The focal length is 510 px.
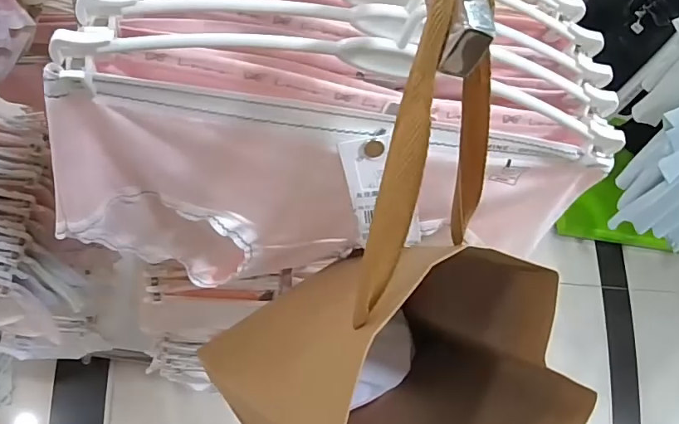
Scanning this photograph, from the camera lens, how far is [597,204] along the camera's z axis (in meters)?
1.578

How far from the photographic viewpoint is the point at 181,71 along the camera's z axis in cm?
21.2

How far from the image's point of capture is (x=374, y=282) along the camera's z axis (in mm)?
196

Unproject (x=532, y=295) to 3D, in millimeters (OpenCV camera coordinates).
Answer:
(105, 44, 260)

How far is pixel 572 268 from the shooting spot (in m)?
1.612

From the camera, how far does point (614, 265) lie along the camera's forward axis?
163.4cm

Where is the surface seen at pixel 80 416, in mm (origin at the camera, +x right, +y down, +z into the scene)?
(-633, 499, 1065)

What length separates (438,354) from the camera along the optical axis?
1.380 feet

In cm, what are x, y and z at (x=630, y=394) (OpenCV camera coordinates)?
(98.3, 59.6, 143.2)

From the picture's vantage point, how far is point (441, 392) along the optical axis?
379 mm

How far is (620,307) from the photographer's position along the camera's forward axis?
1.567 m

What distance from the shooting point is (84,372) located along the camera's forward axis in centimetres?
113.8
